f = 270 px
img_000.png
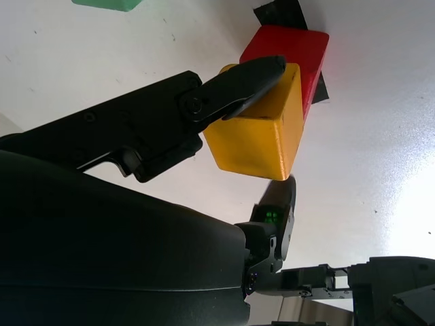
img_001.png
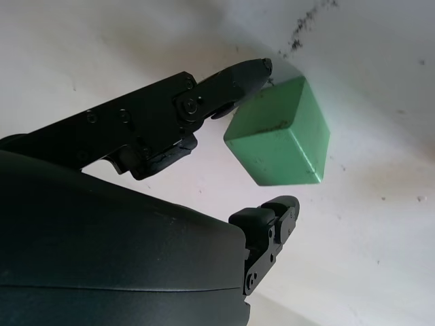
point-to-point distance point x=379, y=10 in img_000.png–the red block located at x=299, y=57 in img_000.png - 53 millimeters
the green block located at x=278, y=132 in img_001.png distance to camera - 148 millimeters
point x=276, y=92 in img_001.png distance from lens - 173 millimeters
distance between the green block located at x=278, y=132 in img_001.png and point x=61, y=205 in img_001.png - 117 millimeters
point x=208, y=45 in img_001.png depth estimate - 175 millimeters
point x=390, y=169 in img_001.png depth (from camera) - 200 millimeters
